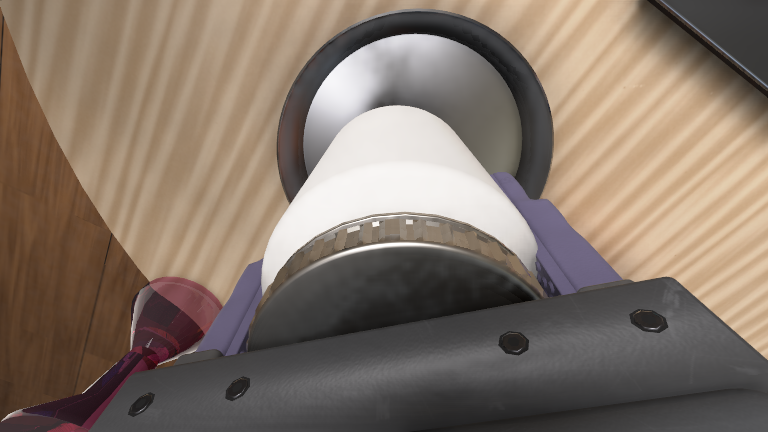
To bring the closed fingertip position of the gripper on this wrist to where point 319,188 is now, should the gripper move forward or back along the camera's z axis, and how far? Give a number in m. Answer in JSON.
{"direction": "back", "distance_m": 0.065}

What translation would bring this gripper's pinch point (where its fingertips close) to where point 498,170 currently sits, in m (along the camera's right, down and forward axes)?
(0.089, -0.038, 0.124)

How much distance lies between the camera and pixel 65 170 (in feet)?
3.635

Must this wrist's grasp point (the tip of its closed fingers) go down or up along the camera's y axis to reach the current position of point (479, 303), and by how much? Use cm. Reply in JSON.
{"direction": "down", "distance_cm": 1.7}

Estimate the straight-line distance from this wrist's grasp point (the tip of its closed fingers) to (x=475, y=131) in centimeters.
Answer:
14.6

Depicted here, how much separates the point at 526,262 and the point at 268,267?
7.0 centimetres

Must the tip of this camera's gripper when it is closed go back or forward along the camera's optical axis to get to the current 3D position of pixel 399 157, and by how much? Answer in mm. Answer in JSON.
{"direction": "back", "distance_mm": 63}

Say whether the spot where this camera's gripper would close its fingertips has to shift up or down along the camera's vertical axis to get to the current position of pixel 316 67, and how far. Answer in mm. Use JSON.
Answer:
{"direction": "up", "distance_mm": 101}

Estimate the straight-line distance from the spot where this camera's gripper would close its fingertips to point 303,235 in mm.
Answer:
72

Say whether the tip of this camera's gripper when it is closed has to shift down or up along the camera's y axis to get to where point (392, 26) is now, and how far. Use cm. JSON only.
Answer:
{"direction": "up", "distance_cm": 12.5}

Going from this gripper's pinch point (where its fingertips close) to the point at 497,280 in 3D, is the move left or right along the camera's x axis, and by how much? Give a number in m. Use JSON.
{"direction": "right", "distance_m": 0.017}

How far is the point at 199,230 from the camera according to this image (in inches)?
12.50

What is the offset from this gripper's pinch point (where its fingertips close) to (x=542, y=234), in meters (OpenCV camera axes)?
(0.041, 0.005, -0.055)

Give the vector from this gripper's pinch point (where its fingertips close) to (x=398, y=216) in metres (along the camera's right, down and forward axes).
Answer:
(-0.001, 0.000, -0.080)

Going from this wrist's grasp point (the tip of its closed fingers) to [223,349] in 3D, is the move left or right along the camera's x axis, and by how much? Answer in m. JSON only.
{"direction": "left", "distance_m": 0.048}

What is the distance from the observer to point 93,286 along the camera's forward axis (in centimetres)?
131.5

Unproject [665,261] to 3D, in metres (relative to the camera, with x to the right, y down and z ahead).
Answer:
(0.262, 0.042, 0.313)

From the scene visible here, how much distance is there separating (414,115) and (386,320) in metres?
0.109

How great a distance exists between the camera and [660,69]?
0.802ft

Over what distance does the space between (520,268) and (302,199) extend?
0.183 feet
